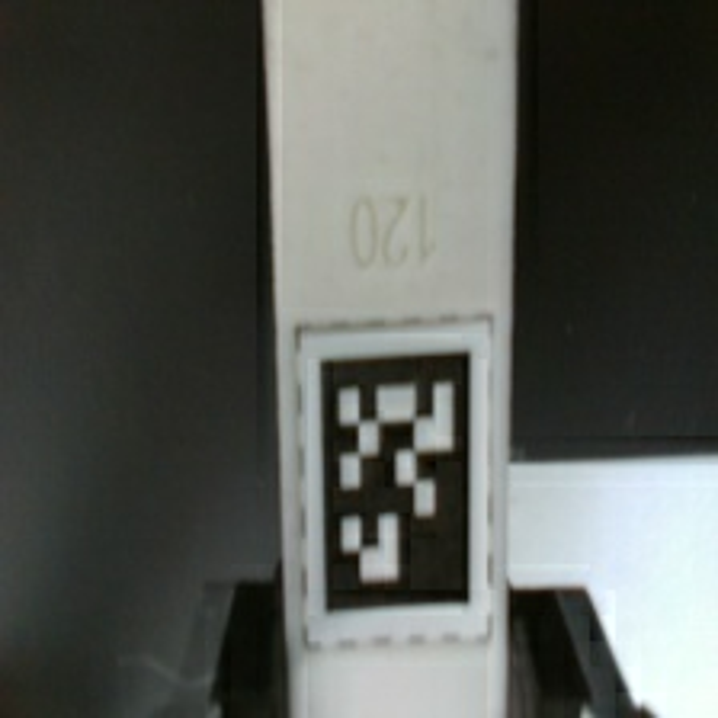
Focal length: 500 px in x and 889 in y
### Of the surface at (290, 527) and the surface at (84, 466), is the latter farther from the camera?
yes

### Camera distance of the surface at (110, 427)? Report lengths in meters. Digits only.
0.125

### How far is it from the surface at (559, 165) over to the surface at (110, 427)? Report lengths in meters. Digits only.
0.113

### I want to know how far the surface at (155, 677) is from the camera. Report lengths in meters. Digits only.
0.136

### What's the camera depth reading for the surface at (267, 370)? Report lengths in meters. Digits only.
0.122

### Can you tell how far the surface at (559, 165) is from the camera? Report lengths in meters. Digits only.
0.117

